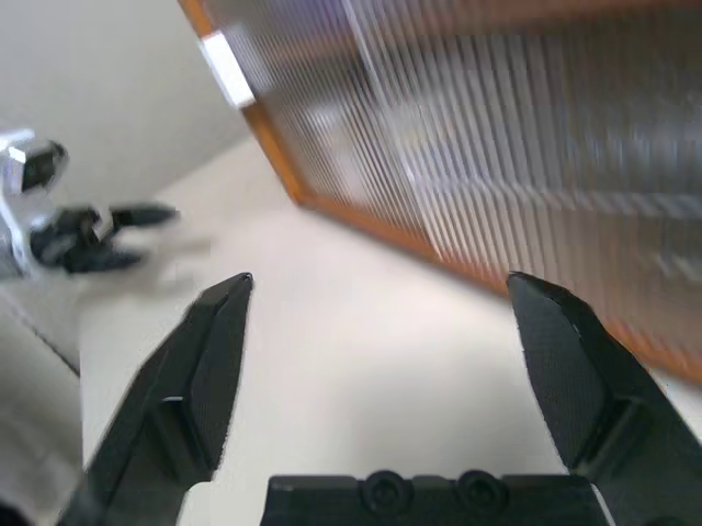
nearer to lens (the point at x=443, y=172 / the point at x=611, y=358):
point at x=611, y=358
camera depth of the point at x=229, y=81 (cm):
37.7
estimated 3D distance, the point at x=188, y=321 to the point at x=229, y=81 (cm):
34.6
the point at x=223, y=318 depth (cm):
8.8
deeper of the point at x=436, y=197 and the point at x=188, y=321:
point at x=436, y=197
